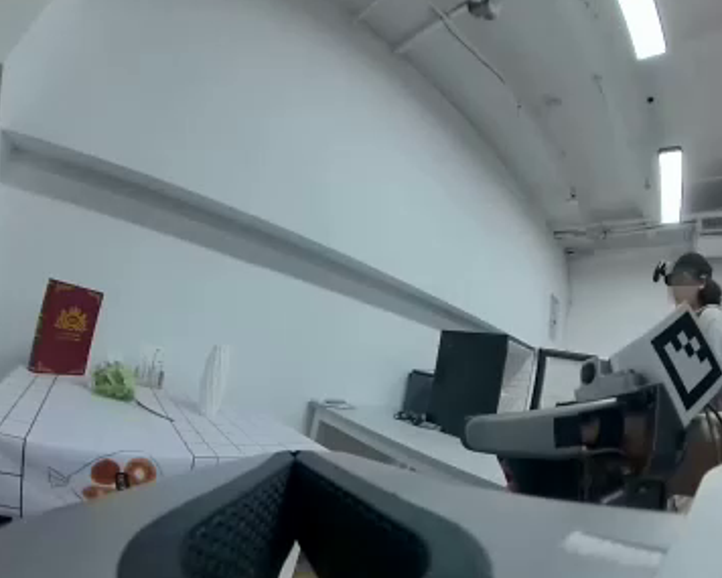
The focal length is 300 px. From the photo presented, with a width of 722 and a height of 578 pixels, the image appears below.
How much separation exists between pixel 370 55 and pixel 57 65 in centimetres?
172.7

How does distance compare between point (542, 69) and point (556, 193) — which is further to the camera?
point (556, 193)

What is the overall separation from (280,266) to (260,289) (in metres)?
0.151

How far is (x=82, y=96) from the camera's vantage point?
2.308 ft

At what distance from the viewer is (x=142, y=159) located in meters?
0.863

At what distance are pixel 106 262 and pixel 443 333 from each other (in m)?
1.542

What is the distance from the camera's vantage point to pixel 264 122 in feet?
3.974

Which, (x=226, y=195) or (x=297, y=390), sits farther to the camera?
(x=297, y=390)

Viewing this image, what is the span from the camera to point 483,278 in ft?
8.036

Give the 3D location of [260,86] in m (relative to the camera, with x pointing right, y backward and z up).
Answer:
(-0.418, -1.206, 0.935)

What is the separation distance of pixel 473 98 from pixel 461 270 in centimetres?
144.8

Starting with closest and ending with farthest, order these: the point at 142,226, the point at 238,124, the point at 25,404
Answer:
the point at 25,404 < the point at 142,226 < the point at 238,124

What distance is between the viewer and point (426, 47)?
6.339ft

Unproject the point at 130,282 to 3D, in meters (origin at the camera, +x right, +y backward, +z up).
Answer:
(-0.852, -0.939, 0.034)

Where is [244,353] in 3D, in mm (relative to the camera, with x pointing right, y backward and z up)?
(-503, -1241, -284)

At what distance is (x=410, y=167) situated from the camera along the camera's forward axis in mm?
1885

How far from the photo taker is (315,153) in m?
1.386

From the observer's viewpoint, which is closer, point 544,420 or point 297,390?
point 544,420

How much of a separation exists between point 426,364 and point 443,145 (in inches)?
62.65

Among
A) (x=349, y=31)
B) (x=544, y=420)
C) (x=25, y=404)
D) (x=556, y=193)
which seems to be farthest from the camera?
(x=556, y=193)

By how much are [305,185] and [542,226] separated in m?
3.503

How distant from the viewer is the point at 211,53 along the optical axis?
104.9cm

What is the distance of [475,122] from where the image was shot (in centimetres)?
257.7
